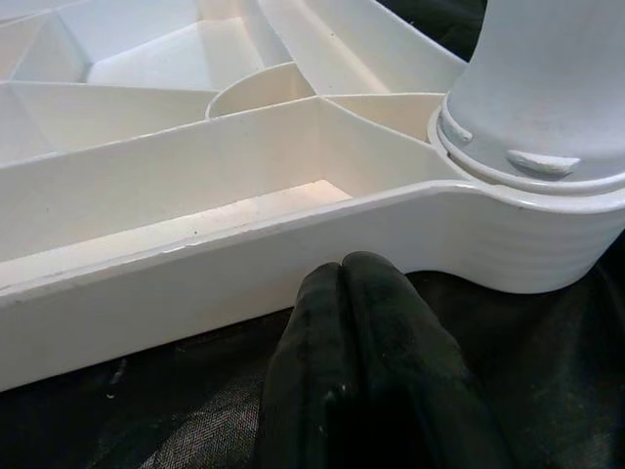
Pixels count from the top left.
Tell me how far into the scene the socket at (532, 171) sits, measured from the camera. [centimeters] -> approx. 8.6 cm
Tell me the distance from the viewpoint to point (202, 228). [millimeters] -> approx. 139 mm
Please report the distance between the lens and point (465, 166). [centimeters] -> approx. 10.0 cm
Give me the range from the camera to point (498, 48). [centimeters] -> approx. 8.6 cm
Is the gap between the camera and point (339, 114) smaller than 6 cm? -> no
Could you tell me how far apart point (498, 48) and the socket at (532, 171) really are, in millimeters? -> approx. 28 mm
